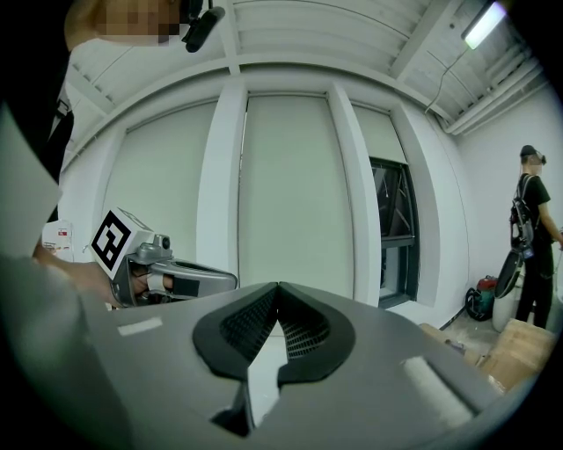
<question>Camera-to-spot at column 383, row 194 range?</question>
<answer>48.4 inches</answer>
<question>Which has the lower depth value, the spot at column 219, row 178 or the spot at column 384, row 272?</question>
<answer>The spot at column 219, row 178</answer>
<question>So how far away from us is the spot at column 222, row 140 in this picture?</question>
<answer>31.2 inches</answer>
<question>Which object, the spot at column 395, row 187 or the spot at column 288, row 129, has more distance to the camera?</question>
<answer>The spot at column 395, row 187</answer>
<question>Give the depth of the spot at column 301, row 219 relative to the camera.</question>
<answer>35.7 inches</answer>
